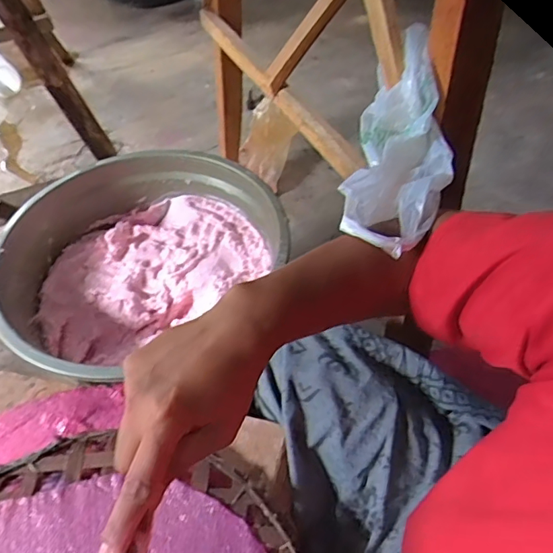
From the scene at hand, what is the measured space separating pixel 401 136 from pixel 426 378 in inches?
10.72

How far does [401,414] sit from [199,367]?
0.324 meters

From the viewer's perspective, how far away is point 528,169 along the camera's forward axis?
1250 millimetres

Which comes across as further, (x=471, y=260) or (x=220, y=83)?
(x=220, y=83)

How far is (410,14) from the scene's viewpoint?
4.957ft

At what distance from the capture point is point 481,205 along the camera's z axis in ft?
3.950

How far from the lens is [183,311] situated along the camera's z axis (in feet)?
2.594

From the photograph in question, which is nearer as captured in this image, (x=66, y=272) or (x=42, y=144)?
(x=66, y=272)

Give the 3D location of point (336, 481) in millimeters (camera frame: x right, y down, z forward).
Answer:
(64, 221, 556)

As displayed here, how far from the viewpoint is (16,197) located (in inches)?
39.92

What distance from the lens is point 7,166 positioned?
147.1 cm

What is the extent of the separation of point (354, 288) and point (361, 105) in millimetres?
1214

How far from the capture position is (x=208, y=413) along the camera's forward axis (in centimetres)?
30.5

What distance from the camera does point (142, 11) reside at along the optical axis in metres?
1.818

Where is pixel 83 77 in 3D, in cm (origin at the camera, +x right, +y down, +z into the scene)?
(-61.7, -63.4, 164.2)

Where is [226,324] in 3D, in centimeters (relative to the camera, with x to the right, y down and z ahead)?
(-3.2, 3.1, 33.1)

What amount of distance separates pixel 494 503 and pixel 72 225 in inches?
30.09

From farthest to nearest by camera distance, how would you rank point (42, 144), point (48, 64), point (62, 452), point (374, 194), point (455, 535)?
point (42, 144), point (48, 64), point (62, 452), point (374, 194), point (455, 535)

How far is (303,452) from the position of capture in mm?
555

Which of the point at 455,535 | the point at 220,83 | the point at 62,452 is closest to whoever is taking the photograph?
the point at 455,535

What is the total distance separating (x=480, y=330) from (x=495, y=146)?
3.771 feet

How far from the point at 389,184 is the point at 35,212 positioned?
564mm

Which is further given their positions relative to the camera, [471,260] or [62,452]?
[62,452]
